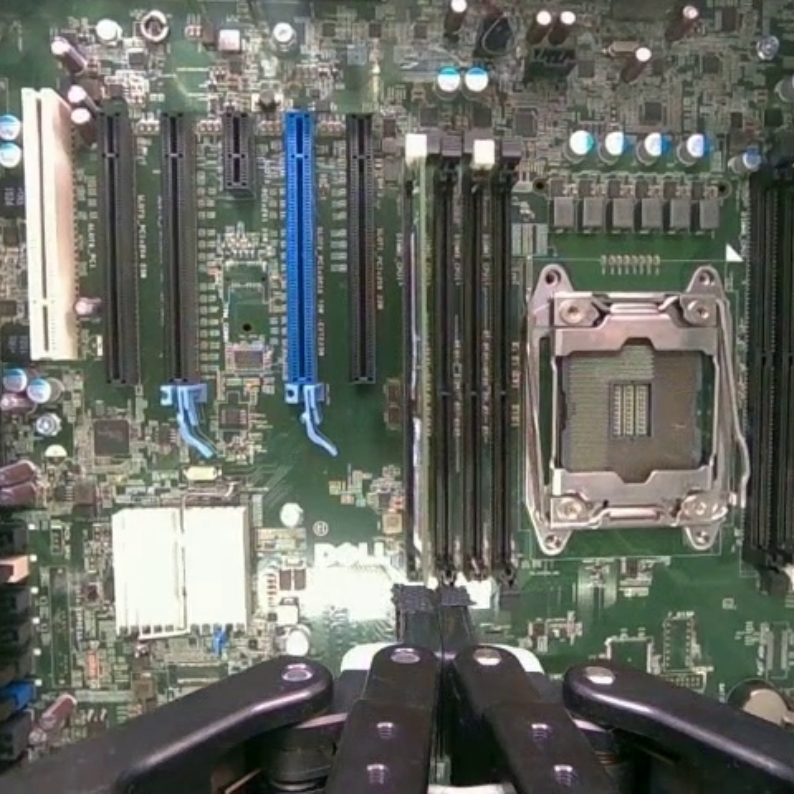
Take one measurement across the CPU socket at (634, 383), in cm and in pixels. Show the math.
Actual size ≈ 8.4 cm
Edge pixels: (633, 293), (638, 526)
Size in the image = √((638 - 633)² + (526 - 293)²) = 233 px
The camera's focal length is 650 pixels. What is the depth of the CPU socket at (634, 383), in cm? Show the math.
Distance = focal length · actual size / size in the image = 650 · 8.4 / 233 = 23.4 cm
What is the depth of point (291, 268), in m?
0.222
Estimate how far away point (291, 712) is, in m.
0.093
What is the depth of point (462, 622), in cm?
13.3
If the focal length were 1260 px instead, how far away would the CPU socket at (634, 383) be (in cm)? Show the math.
Distance = focal length · actual size / size in the image = 1260 · 8.4 / 233 = 45.4 cm
